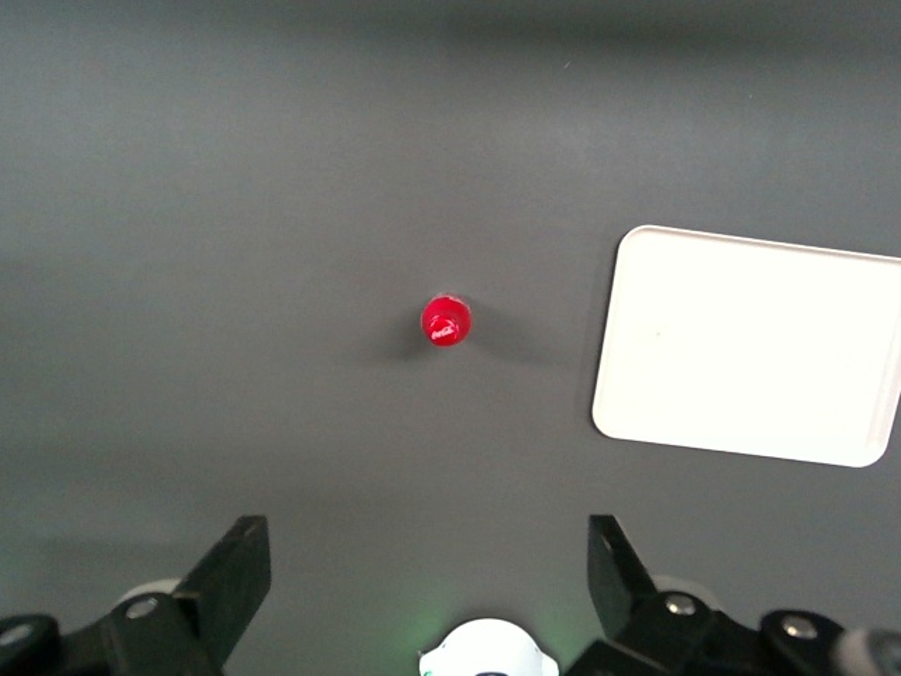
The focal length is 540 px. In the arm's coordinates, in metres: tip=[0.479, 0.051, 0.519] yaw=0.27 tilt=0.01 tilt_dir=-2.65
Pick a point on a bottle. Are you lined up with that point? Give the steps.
Bottle: pixel (445, 323)
Where the gripper would land: (456, 327)
Gap right in the image ≈ -0.006 m
Gap up in the image ≈ 0.022 m
Image right, in the arm's axes = (cos(yaw), sin(yaw)) = (cos(0.27), sin(0.27)) = (0.964, 0.267)
Image up, in the arm's axes = (-sin(yaw), cos(yaw)) = (-0.267, 0.964)
Move = gap right · image right + gap up · image up = -0.006 · (0.964, 0.267) + 0.022 · (-0.267, 0.964) = (-0.012, 0.020) m
Target = tip + move = (0.479, 0.051) + (-0.012, 0.020) = (0.467, 0.071) m
Length of the move = √((-0.012)² + 0.020²) = 0.023 m
Lined up (within 0.02 m)? 0.023 ≥ 0.02, so no
